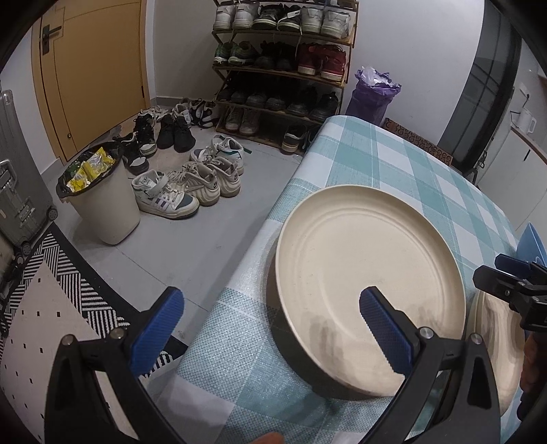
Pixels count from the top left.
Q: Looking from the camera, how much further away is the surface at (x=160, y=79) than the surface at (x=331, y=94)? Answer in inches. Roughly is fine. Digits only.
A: 14
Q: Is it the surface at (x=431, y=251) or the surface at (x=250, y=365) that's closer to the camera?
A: surface at (x=250, y=365)
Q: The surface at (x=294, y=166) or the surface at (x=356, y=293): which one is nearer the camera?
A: surface at (x=356, y=293)
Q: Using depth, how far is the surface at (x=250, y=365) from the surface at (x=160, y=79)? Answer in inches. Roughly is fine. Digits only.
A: 78
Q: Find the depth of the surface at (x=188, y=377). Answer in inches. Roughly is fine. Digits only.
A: 4
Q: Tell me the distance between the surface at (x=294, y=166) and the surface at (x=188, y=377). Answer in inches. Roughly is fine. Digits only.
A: 40
